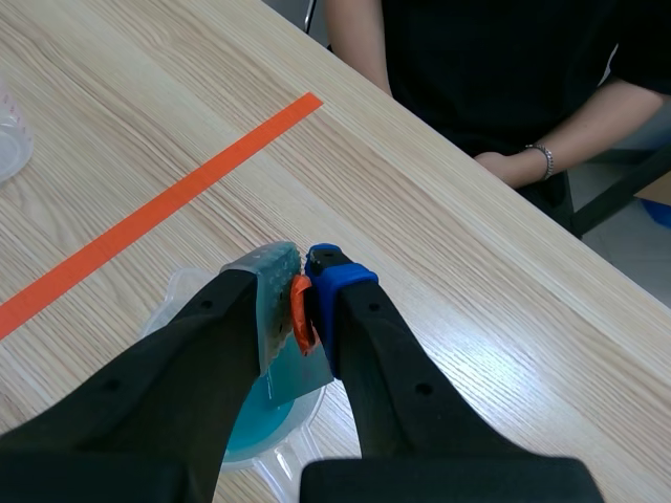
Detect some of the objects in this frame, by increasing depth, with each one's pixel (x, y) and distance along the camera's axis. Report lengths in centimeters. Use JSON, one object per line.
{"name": "blue plastic object", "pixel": [331, 280], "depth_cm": 10.2}
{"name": "orange tape strip", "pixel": [31, 300], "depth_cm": 27.2}

